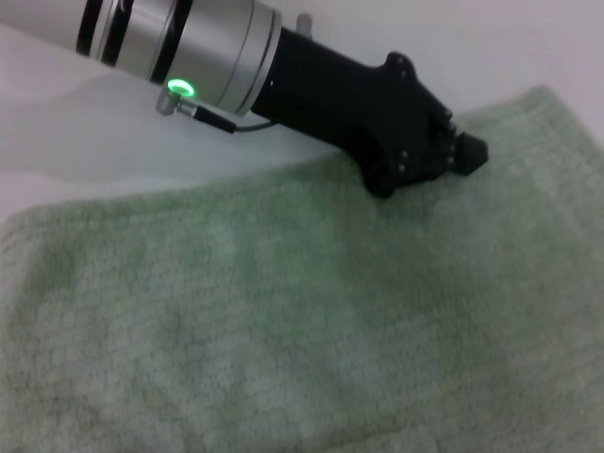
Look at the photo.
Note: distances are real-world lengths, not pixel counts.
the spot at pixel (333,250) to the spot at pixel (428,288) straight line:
5.6cm
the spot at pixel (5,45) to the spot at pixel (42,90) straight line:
5.4cm
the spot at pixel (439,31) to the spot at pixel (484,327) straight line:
23.1cm
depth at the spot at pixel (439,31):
42.0cm
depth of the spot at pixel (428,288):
30.9cm
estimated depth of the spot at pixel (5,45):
39.3cm
